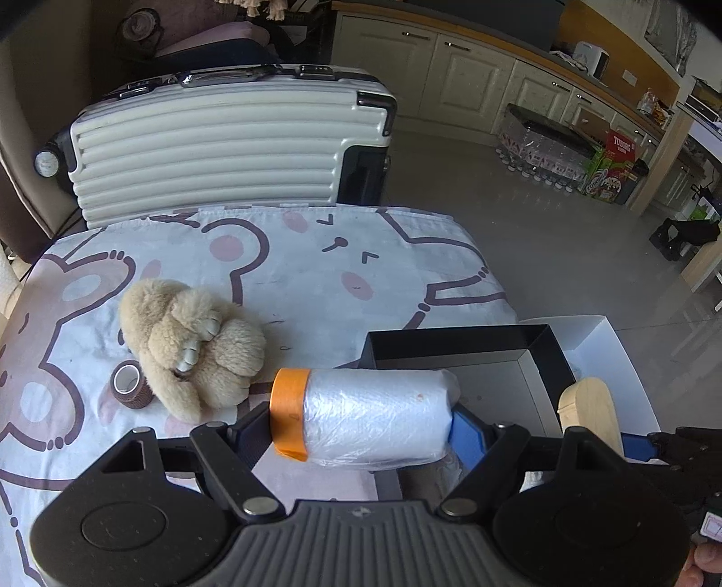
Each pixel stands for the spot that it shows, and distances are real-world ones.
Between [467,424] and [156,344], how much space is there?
0.795 feet

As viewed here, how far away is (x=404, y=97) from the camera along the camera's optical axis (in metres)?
1.04

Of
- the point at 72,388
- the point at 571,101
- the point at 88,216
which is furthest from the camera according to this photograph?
the point at 571,101

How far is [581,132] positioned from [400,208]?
130.3 centimetres

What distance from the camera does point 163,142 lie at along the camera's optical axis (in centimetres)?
33.1

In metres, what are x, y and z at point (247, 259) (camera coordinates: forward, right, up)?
(0.391, -0.138, 0.086)

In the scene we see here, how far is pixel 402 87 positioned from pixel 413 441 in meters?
1.30

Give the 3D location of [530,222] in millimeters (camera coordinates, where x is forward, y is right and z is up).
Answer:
(920, 531, 337)

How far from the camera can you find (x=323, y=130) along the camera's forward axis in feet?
1.25

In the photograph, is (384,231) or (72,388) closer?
(72,388)

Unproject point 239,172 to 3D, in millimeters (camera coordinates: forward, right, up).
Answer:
(403, -165, 214)

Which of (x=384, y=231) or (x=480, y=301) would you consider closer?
(x=480, y=301)

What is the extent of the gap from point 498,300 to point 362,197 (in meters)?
0.25

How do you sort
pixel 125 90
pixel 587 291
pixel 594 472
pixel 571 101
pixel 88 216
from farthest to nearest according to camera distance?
pixel 571 101
pixel 587 291
pixel 88 216
pixel 125 90
pixel 594 472

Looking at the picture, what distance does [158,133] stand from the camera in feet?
1.04

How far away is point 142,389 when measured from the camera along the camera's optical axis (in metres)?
0.25

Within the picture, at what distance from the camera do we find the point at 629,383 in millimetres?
472

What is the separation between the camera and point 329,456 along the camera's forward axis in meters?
0.13

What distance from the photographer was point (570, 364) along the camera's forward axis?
556 mm

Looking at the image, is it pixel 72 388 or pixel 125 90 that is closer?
pixel 72 388

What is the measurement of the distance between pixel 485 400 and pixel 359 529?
300mm

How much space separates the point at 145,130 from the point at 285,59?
2.054ft

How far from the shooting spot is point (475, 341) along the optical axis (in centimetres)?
31.2
